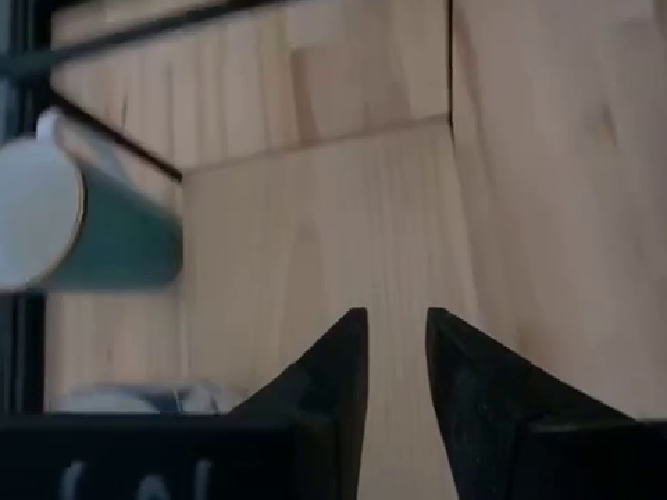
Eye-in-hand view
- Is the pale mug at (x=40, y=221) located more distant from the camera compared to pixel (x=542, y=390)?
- Yes
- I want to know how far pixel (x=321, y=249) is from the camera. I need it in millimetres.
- About 291 mm
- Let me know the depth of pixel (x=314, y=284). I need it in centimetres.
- About 28.8 cm
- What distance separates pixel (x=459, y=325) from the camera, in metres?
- About 0.093 m
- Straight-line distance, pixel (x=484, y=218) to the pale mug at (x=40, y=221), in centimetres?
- About 27.2 cm
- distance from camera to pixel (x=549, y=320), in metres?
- About 0.286 m
